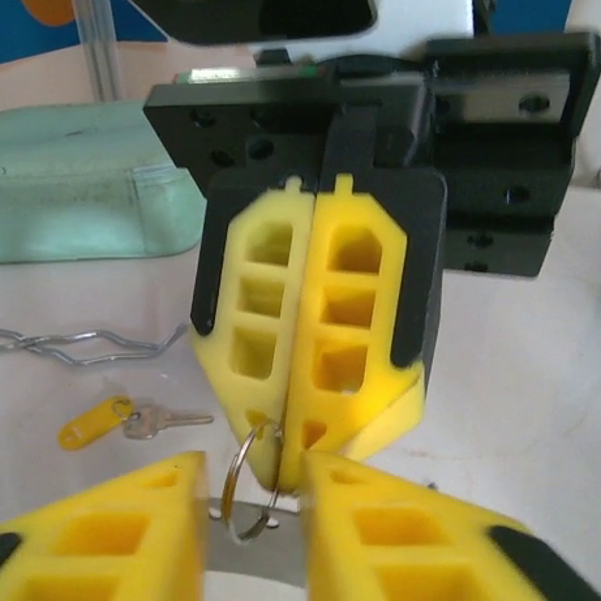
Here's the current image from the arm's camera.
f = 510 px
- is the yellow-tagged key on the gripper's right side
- no
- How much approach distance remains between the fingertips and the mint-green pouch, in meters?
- approximately 0.369 m
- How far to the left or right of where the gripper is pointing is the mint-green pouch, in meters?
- 0.178 m to the left
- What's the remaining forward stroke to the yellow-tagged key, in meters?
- approximately 0.181 m
